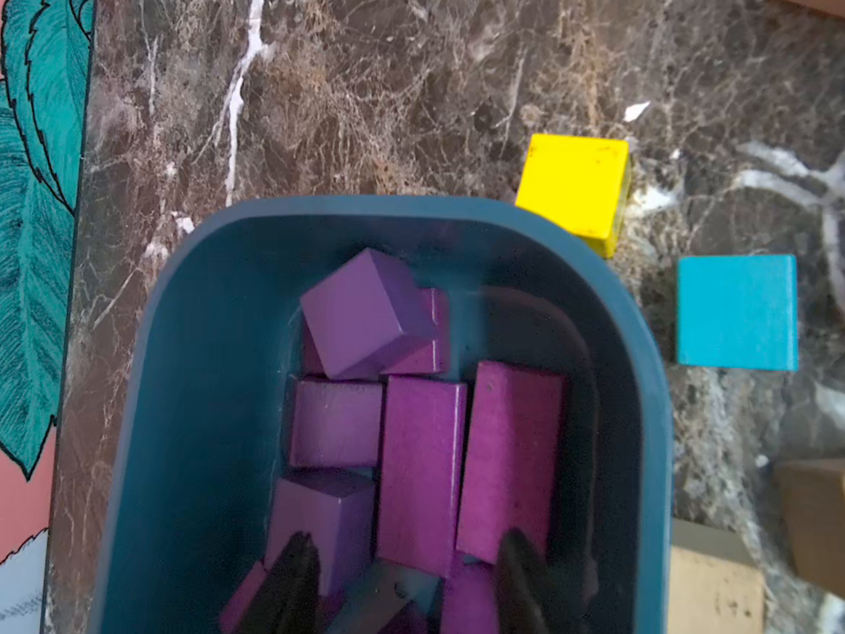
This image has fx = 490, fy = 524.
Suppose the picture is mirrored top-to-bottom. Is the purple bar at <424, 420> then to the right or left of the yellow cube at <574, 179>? left
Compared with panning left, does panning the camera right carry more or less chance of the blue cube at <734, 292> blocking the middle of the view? more
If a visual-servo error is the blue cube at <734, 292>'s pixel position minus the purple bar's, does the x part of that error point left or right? right
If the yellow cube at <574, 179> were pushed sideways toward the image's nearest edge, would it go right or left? right
